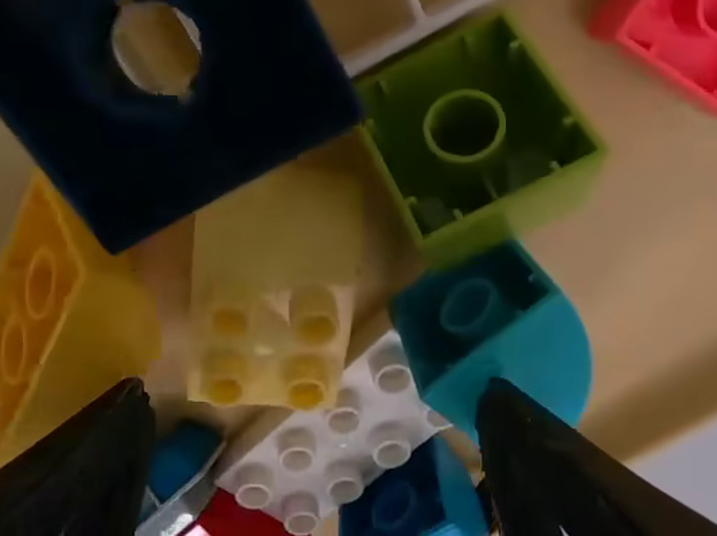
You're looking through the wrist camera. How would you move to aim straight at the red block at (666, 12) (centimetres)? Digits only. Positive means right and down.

[+6.2, -6.5]

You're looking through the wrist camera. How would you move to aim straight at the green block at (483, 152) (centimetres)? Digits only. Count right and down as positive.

[+2.8, -4.4]

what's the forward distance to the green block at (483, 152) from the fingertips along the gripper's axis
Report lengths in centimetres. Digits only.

1.2

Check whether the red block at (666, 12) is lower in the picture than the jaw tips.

no

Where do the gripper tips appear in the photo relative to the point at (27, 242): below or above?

below

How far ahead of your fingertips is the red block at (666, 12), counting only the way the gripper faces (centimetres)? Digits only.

2.8

